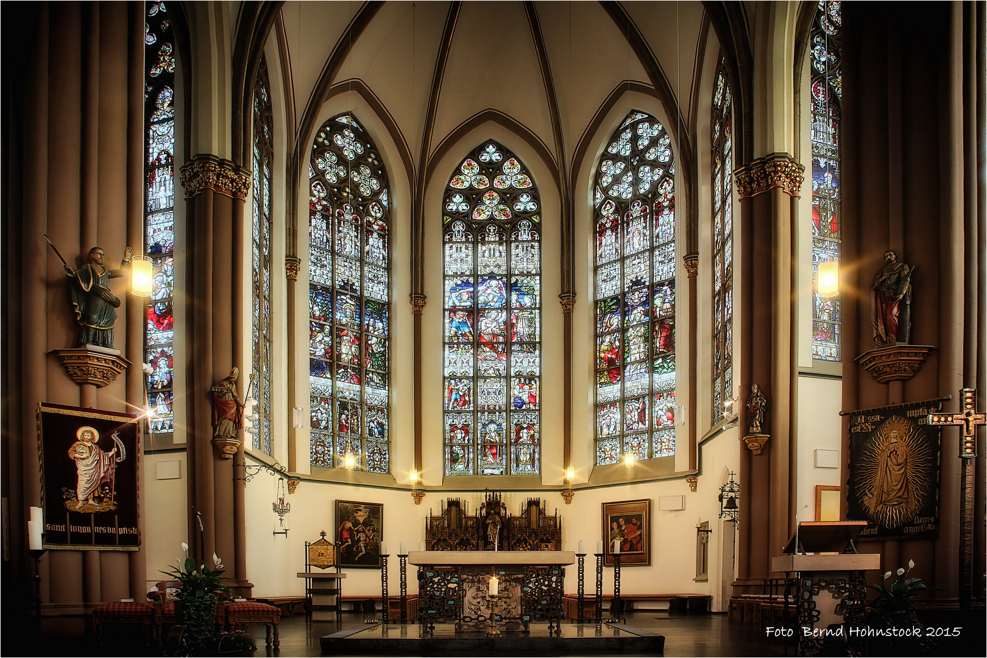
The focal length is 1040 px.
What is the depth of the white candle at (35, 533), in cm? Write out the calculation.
Endpoints: (34, 520), (35, 550)
Real size ≈ 25.9 cm
Size in pixels = √((35 − 34)² + (550 − 520)²) = 30 px
Distance = focal length × real size ÷ size in pixels = 1040 × 25.9 ÷ 30 = 897.9 cm
